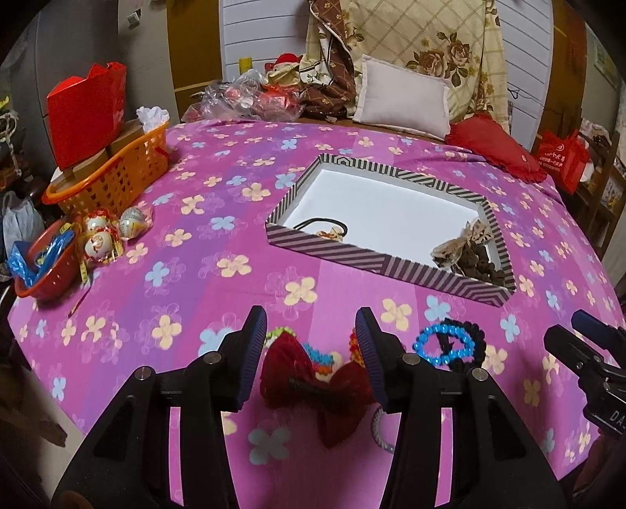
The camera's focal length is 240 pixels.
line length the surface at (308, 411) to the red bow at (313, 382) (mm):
30
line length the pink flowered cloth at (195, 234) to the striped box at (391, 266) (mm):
271
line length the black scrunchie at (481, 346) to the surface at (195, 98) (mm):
1222
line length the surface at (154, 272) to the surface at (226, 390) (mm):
277
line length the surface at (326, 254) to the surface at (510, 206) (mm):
487
